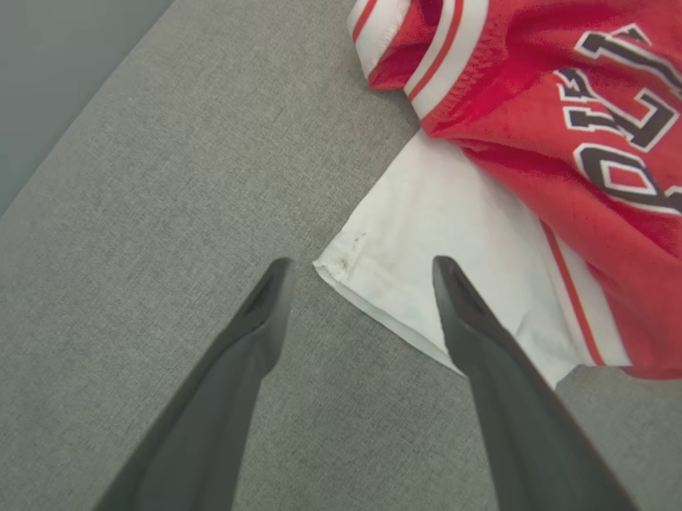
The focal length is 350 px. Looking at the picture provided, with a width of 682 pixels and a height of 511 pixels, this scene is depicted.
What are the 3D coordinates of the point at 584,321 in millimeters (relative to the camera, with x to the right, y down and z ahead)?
(103, 28, 143)

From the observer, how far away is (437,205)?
6.66 inches

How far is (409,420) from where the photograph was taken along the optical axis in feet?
0.522

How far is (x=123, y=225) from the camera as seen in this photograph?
0.557 ft

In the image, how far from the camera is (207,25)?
18.8 cm

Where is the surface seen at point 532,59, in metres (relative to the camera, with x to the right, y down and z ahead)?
(0.084, -0.086, 0.144)

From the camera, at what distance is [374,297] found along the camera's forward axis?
0.164 m

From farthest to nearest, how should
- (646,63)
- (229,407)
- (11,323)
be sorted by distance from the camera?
(11,323), (646,63), (229,407)

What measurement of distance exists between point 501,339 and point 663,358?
0.316 feet

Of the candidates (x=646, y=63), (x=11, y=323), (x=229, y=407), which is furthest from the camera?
(x=11, y=323)

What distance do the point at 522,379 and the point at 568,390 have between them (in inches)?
5.18

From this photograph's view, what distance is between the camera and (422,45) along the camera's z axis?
0.154 m

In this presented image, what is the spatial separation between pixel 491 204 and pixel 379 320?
0.081 m

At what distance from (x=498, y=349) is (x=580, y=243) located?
0.086 m

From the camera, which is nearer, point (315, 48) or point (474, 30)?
point (474, 30)

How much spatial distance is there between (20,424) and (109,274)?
0.080 meters

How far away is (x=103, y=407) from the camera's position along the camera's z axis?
15.9 cm

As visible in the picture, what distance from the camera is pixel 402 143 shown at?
0.174 meters

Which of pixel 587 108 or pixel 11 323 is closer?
pixel 587 108

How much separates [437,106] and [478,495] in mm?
179

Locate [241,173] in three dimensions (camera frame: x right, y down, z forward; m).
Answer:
(-0.049, -0.041, 0.172)

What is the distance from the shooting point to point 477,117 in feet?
0.484
